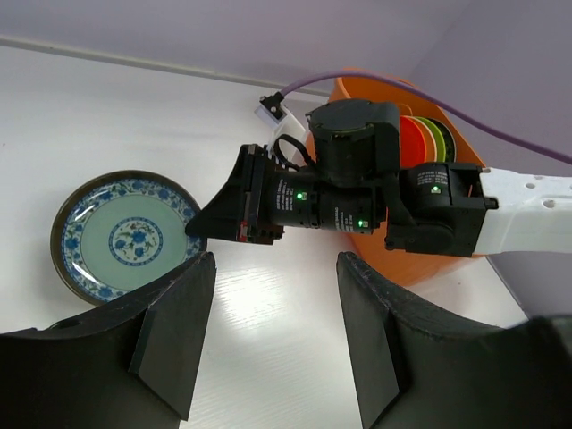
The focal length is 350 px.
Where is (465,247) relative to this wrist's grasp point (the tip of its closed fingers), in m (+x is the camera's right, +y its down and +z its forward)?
(0.151, 0.006, 0.137)

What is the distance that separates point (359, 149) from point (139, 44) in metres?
0.548

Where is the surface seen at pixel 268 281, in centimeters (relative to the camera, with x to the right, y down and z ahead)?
(-2.7, 8.4, 47.6)

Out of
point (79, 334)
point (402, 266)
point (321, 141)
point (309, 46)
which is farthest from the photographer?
point (309, 46)

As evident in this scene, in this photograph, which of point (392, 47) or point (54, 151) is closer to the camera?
point (54, 151)

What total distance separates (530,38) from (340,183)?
728mm

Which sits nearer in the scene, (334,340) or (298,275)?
(334,340)

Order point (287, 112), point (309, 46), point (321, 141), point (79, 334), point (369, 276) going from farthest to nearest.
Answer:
point (309, 46), point (287, 112), point (321, 141), point (369, 276), point (79, 334)

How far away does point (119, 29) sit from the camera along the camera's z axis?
585 millimetres

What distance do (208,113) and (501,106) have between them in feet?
2.114

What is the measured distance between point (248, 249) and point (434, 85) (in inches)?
28.19

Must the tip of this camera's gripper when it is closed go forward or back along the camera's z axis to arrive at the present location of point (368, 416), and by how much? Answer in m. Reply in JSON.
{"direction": "back", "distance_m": 0.053}

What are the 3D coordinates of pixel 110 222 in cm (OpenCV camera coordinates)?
(-19.2, 0.4, 37.5)

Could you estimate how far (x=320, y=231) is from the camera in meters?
0.580

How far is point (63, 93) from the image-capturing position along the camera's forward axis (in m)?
0.500

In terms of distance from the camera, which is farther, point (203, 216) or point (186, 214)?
point (186, 214)

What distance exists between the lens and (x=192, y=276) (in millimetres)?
116

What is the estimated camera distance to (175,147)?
53.9 centimetres

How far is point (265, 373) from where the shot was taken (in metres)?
0.402

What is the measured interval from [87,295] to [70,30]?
466mm

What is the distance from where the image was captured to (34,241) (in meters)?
0.370

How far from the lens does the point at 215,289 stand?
43.5 cm

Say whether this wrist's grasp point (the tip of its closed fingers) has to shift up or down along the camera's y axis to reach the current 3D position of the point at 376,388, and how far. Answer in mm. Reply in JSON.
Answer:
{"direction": "down", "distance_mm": 26}

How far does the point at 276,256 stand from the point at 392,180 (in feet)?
0.887

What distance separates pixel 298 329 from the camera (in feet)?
1.492

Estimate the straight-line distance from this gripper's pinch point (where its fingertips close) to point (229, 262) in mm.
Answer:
327

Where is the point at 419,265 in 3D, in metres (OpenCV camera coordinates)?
(0.187, 0.066, 0.497)
